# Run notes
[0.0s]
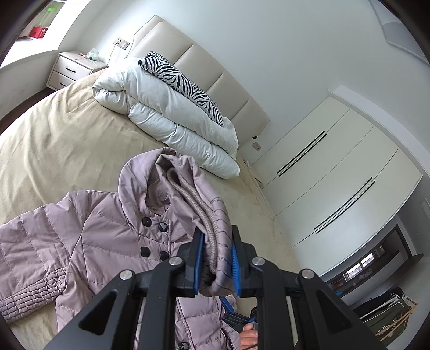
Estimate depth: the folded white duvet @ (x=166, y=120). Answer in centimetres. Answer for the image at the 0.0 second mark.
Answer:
71.4
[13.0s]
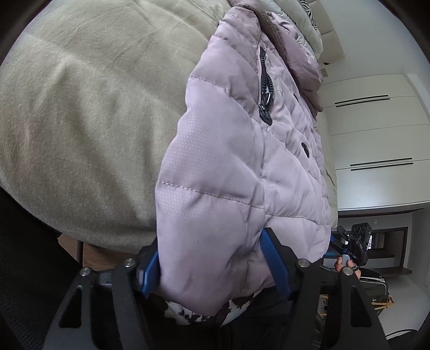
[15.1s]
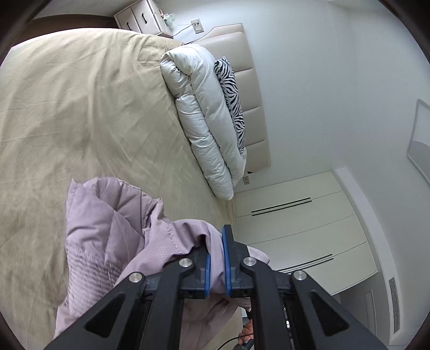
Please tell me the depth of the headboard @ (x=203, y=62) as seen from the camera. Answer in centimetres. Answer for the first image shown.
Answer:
121.5
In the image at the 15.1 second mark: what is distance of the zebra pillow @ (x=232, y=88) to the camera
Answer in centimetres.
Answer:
71.1
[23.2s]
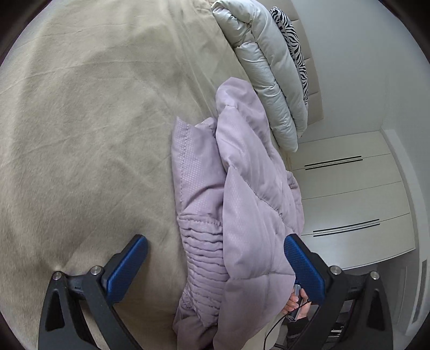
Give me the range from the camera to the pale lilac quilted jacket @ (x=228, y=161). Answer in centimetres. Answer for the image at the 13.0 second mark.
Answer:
9.2
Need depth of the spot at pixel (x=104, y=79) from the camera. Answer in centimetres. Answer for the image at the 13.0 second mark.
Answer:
6.5
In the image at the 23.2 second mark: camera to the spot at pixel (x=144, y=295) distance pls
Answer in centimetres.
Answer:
9.1
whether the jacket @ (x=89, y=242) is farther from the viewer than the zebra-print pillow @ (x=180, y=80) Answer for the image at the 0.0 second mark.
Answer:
No
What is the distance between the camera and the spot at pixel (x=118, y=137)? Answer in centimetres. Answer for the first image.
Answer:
52.6
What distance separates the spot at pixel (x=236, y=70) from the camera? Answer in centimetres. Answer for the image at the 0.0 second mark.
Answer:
144.1
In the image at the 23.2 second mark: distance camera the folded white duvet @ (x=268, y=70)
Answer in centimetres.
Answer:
57.5
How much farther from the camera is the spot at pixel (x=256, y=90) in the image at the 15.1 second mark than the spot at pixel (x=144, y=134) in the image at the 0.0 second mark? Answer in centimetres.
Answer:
74.7
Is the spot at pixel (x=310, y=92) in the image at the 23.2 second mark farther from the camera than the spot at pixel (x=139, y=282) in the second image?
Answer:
Yes
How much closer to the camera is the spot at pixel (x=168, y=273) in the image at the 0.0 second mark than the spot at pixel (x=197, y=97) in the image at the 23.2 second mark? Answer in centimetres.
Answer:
12.0
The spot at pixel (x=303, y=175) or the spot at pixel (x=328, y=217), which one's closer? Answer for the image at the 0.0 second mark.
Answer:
spot at pixel (x=328, y=217)
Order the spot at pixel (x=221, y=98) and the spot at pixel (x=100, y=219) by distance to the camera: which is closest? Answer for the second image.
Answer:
spot at pixel (x=100, y=219)
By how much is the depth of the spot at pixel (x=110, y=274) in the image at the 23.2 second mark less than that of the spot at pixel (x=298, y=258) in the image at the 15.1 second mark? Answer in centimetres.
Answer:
163.0
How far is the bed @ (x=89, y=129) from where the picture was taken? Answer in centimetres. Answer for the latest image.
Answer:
6.9
